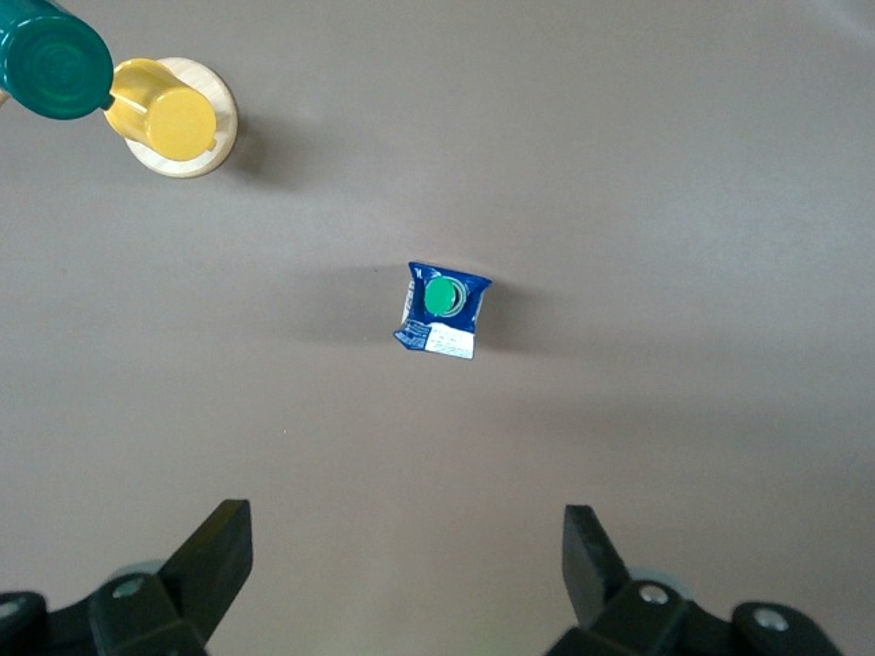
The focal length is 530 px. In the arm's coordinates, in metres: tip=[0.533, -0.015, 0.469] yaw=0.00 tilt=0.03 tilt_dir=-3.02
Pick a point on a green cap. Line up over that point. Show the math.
Green cap: at (59, 62)
Spot straight below the gripper: (444, 349)
Offset right in the image ≈ -0.234 m
Offset up in the image ≈ 0.225 m
Image right, in the arm's axes = (cos(yaw), sin(yaw)) = (cos(0.00), sin(0.00)) = (1.000, 0.000)
Image up, in the arm's axes = (-sin(yaw), cos(yaw)) = (0.000, 1.000)
Move = offset right · image right + offset up · image up = -0.234 · (1.000, 0.000) + 0.225 · (0.000, 1.000) = (-0.234, 0.225) m
Target = tip + move = (0.533, -0.015) + (-0.234, 0.225) = (0.299, 0.210) m
Length of the move = √((-0.234)² + 0.225²) = 0.325 m
Lined up before the move (within 0.02 m)? 0.325 ≥ 0.02, so no
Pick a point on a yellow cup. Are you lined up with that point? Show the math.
Yellow cup: at (156, 110)
Spot straight below the gripper: (444, 349)
Offset right in the image ≈ -0.236 m
Offset up in the image ≈ 0.232 m
Image right, in the arm's axes = (cos(yaw), sin(yaw)) = (cos(0.00), sin(0.00)) = (1.000, 0.000)
Image up, in the arm's axes = (-sin(yaw), cos(yaw)) = (0.000, 1.000)
Move = offset right · image right + offset up · image up = -0.236 · (1.000, 0.000) + 0.232 · (0.000, 1.000) = (-0.236, 0.232) m
Target = tip + move = (0.533, -0.015) + (-0.236, 0.232) = (0.297, 0.217) m
Length of the move = √((-0.236)² + 0.232²) = 0.331 m
Lined up (within 0.02 m)? 0.331 ≥ 0.02, so no
